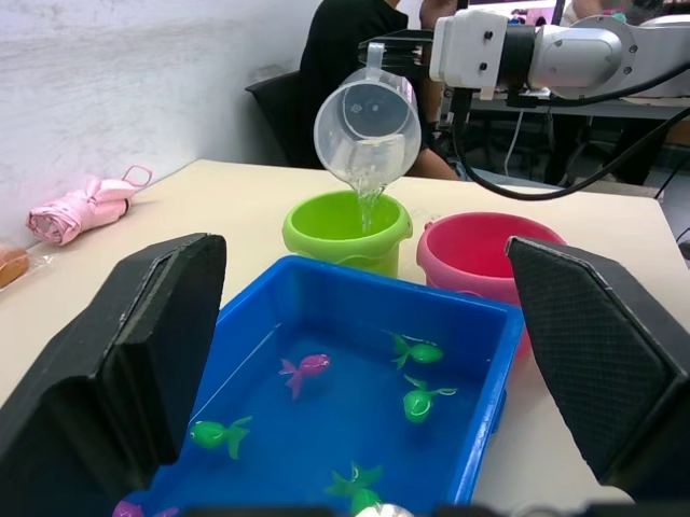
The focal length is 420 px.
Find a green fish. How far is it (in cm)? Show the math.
Pixel: (209, 435)
Endpoints: (200, 421), (243, 438)
Span in the image = √((243 - 200)² + (438 - 421)²) = 46 px
True span ≈ 3.0 cm
Depth = focal length · true span / span in the image = 420 · 3.0 / 46 = 27.4 cm
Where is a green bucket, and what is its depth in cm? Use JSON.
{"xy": [321, 228], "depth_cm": 41.7}
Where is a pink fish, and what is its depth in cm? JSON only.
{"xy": [313, 365], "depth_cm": 31.6}
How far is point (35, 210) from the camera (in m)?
0.550
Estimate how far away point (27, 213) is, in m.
0.583
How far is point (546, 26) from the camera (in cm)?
28.7
